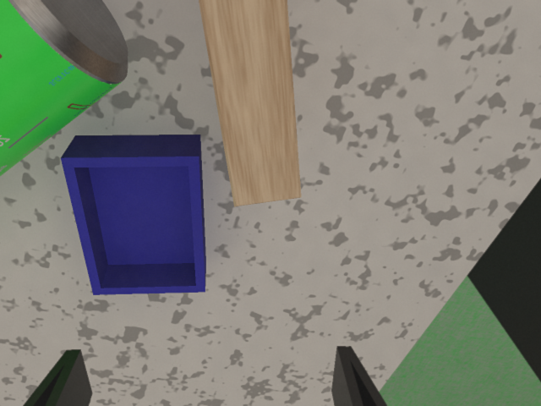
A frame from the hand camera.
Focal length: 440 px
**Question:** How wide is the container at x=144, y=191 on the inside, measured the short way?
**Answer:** 4.3 cm

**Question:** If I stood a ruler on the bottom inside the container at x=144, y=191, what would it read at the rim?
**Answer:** 1.6 cm

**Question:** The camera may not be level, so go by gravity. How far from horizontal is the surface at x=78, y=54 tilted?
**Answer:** 51 degrees

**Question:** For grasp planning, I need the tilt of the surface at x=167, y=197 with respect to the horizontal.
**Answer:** 0 degrees

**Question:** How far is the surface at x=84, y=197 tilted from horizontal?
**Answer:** 89 degrees

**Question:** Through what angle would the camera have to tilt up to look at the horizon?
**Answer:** 56 degrees

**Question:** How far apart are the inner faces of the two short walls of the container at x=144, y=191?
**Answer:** 6.2 cm

